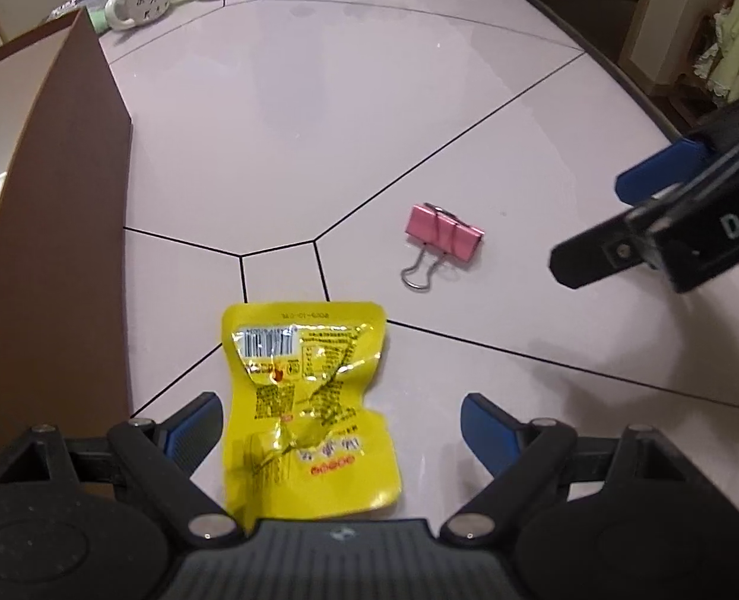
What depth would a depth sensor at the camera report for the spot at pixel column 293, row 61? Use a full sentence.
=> Judging by eye, the spot at pixel column 293, row 61 is 35.4 centimeters from the camera.
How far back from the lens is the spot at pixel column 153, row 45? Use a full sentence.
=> The depth at the spot at pixel column 153, row 45 is 38.7 centimeters.
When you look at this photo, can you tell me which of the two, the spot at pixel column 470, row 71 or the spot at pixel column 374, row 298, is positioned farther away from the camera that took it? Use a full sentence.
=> Depth comparison of the spot at pixel column 470, row 71 and the spot at pixel column 374, row 298: the farther is the spot at pixel column 470, row 71.
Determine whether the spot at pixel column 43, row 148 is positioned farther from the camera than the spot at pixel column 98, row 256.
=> Nope
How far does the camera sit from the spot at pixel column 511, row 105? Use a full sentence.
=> Looking through the camera, the spot at pixel column 511, row 105 is about 32.8 centimeters away.
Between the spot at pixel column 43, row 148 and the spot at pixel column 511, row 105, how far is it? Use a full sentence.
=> From the spot at pixel column 511, row 105 to the spot at pixel column 43, row 148 it is 33.2 centimeters.
